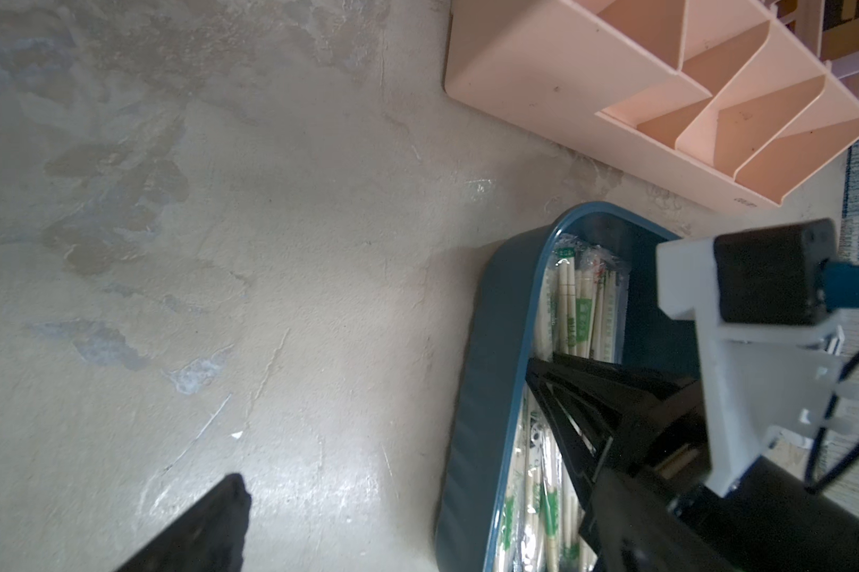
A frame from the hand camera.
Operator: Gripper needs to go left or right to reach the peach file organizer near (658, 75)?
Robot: right
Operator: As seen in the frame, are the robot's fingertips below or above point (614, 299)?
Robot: Below.
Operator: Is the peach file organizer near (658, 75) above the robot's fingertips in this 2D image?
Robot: Yes.
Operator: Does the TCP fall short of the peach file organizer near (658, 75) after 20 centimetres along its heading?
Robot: No.
